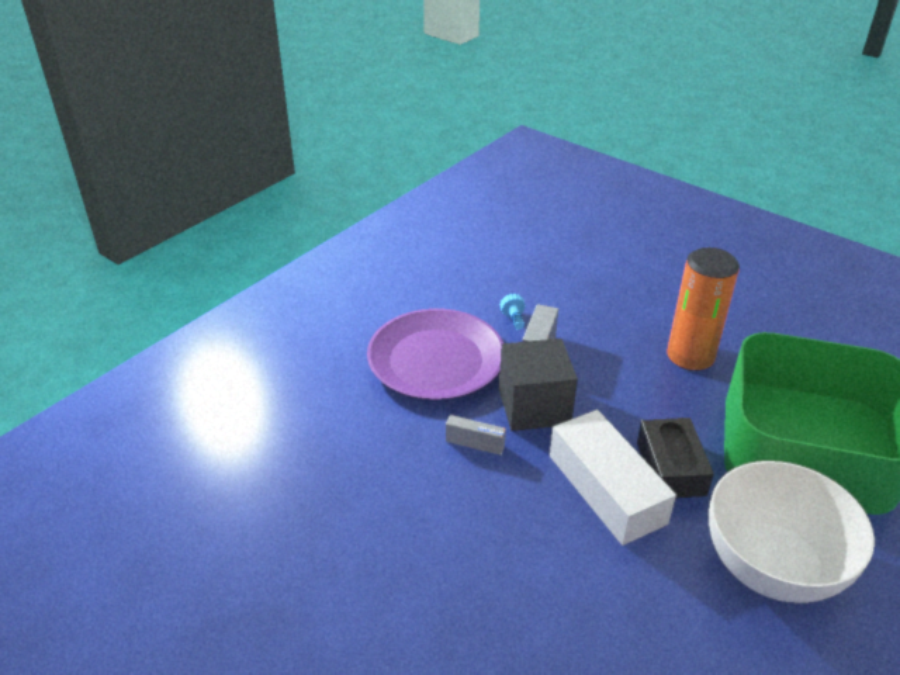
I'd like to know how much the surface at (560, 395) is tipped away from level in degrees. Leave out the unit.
90

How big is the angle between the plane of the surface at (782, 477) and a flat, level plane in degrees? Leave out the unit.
79

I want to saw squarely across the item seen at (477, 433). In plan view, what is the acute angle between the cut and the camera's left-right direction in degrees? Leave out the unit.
72

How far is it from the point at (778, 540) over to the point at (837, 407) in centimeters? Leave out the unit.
20.8

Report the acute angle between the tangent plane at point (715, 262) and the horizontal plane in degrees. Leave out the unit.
0

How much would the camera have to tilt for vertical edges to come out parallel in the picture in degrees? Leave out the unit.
40

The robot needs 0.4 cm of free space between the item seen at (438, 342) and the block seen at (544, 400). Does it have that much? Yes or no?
yes

